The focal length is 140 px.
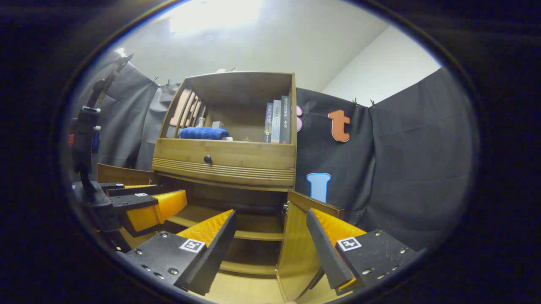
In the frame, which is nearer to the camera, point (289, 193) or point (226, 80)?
point (289, 193)

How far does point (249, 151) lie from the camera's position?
1.319 feet

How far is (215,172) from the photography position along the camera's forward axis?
0.377 metres

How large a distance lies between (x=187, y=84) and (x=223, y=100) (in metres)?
0.271

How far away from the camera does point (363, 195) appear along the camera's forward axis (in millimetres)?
786

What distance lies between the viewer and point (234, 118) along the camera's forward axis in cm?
80.8

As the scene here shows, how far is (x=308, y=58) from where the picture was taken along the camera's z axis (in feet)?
5.153

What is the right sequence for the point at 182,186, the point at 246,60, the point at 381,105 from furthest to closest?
1. the point at 246,60
2. the point at 381,105
3. the point at 182,186

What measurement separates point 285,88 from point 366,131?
2.419 feet

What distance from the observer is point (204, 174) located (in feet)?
1.221

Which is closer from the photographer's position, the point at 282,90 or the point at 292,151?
the point at 292,151

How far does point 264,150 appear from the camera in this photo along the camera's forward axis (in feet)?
1.332

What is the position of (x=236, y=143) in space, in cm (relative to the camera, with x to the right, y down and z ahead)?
(-10.8, -4.1, 40.5)

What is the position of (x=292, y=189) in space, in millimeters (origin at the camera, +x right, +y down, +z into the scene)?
(64, 117, 391)

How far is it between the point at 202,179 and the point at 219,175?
6.6 cm

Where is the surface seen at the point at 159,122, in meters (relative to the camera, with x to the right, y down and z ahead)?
(-0.761, -0.256, 0.660)

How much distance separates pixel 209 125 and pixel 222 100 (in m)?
0.200

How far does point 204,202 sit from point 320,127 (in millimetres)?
911

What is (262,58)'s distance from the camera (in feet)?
5.127

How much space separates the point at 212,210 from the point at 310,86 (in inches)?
109.28

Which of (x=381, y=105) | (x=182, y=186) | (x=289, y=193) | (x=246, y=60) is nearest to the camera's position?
(x=289, y=193)

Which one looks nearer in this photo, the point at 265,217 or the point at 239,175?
the point at 239,175

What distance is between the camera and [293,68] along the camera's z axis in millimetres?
1827
